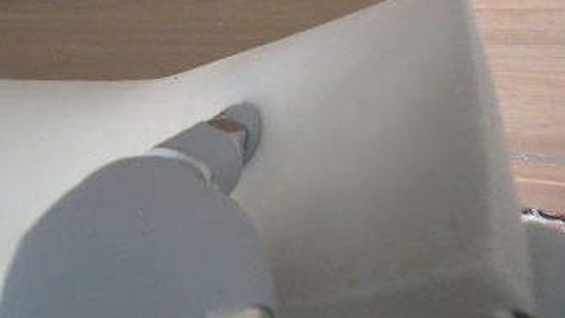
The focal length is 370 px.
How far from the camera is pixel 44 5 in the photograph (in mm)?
372

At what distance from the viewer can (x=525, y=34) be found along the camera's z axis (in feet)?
1.048

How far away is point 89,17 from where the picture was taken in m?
0.378

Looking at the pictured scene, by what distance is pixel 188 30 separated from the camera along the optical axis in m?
0.378

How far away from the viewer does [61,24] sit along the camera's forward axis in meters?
0.393

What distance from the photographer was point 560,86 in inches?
14.92

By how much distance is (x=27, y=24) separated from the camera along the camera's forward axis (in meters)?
0.402
